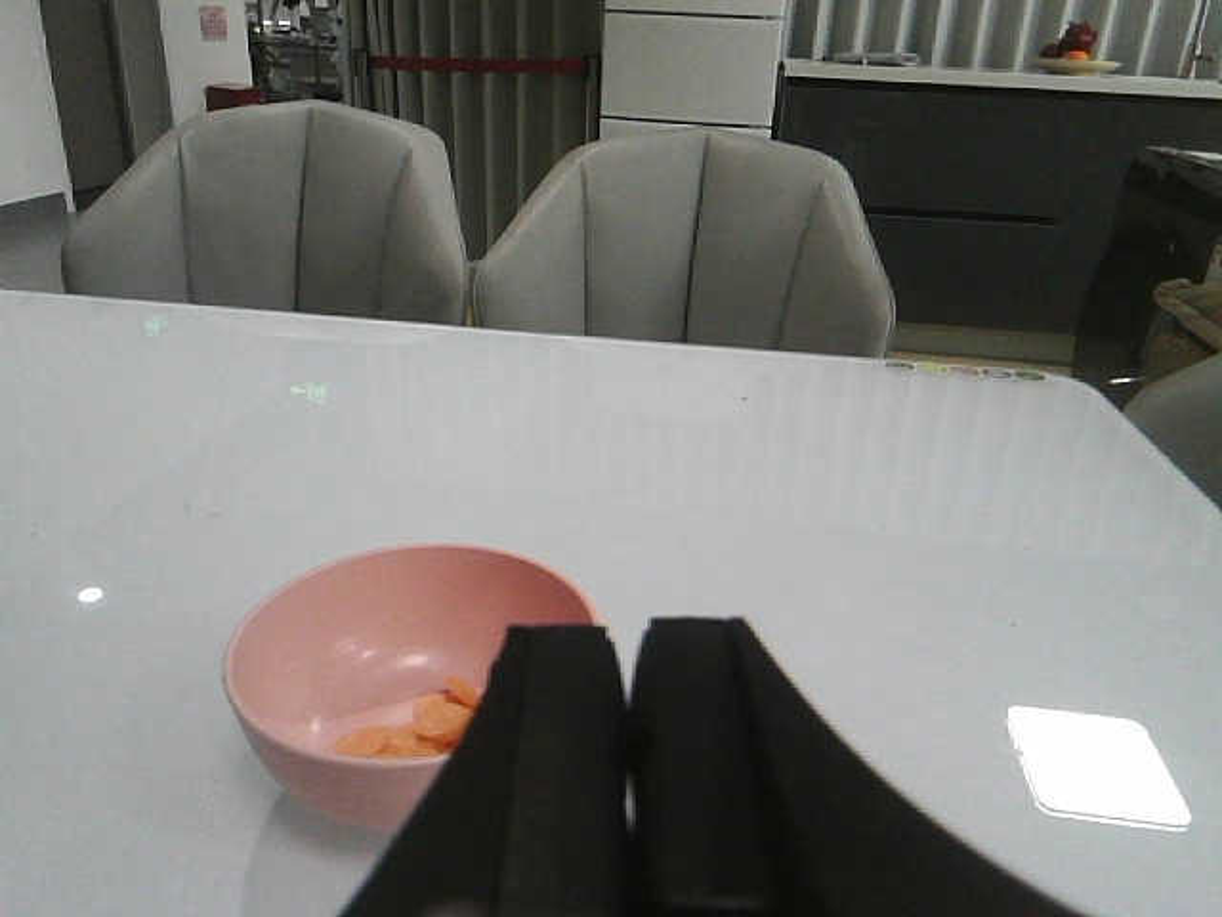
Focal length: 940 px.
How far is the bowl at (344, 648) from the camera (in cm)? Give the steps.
Real size ≈ 12.6 cm
Edge pixels: (271, 774), (486, 551)
Size in pixels = √((486 - 271)² + (774 - 551)²) = 310 px
Depth = focal length · real size / size in pixels = 940 · 12.6 / 310 = 38.2 cm
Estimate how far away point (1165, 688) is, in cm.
43.6
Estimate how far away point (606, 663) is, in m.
0.103
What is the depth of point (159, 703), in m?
0.395
